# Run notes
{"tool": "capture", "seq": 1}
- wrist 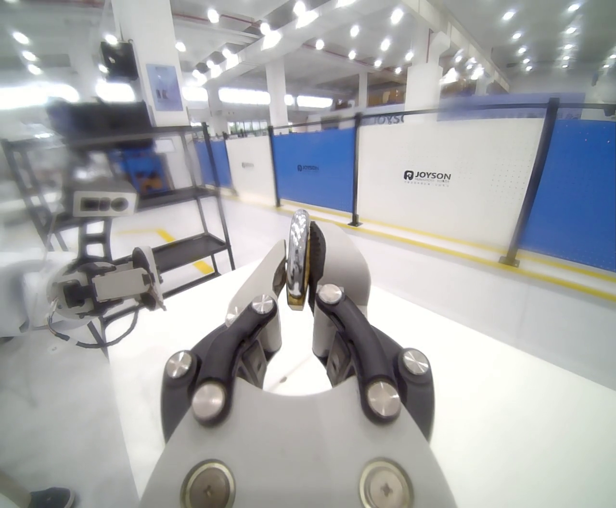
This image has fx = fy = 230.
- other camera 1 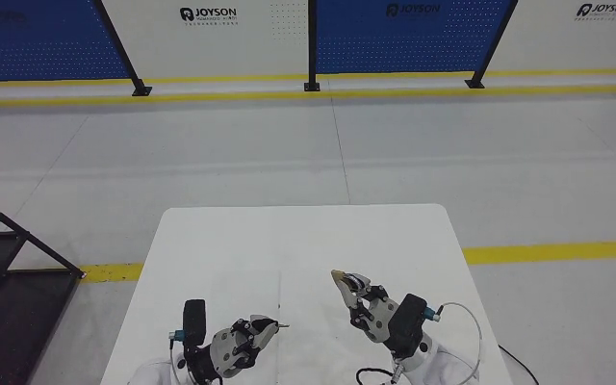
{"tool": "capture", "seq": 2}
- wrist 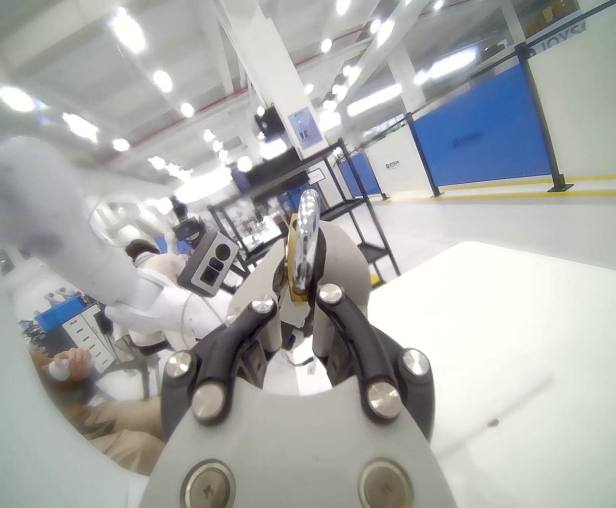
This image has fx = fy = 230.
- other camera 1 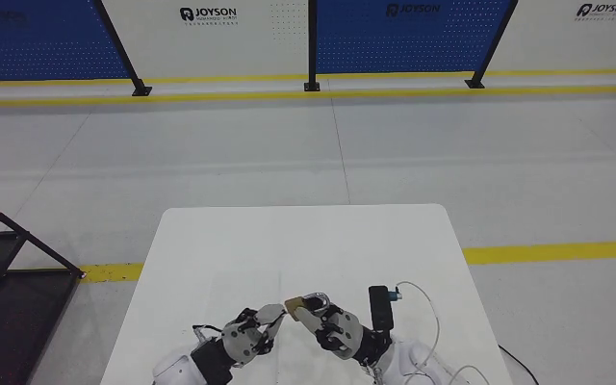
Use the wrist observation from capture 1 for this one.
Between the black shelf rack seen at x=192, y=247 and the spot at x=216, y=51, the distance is 5.4 m.
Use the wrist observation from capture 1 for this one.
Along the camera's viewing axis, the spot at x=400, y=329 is 0.5 m out.
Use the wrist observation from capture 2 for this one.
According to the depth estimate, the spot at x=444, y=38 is 4.5 m from the camera.
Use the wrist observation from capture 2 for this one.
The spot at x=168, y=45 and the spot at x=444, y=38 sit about 5.2 m from each other.
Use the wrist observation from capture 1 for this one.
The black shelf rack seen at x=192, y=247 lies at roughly 1.5 m from the camera.
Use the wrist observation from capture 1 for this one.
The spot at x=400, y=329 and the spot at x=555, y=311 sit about 1.5 m from each other.
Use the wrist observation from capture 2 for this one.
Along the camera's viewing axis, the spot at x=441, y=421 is 0.3 m out.
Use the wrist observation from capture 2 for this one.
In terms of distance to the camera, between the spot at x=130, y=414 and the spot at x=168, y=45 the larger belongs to the spot at x=168, y=45.
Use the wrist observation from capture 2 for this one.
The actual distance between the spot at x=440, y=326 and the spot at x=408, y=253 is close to 1.9 m.
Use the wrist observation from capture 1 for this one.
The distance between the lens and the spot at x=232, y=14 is 4.1 m.
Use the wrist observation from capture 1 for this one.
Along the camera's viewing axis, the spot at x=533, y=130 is 1.4 m out.
